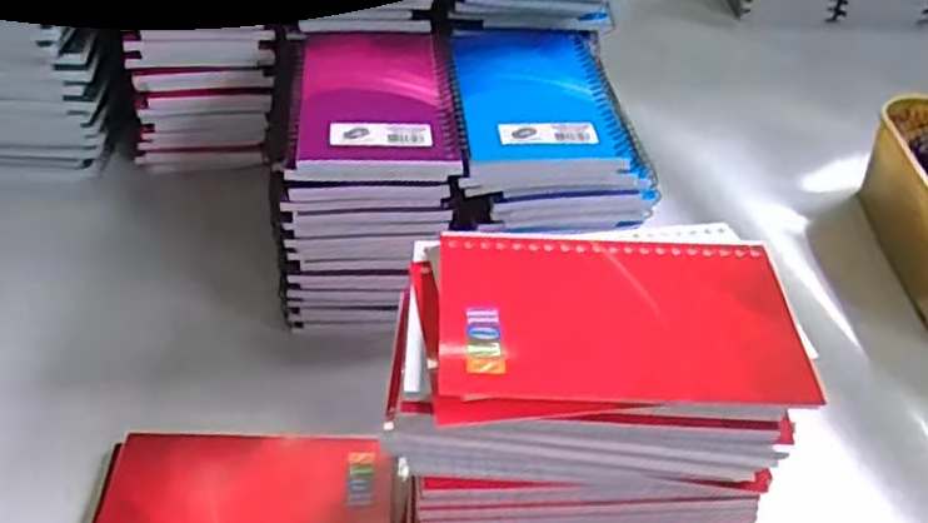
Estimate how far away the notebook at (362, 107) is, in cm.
45.7
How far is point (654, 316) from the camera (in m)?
0.30
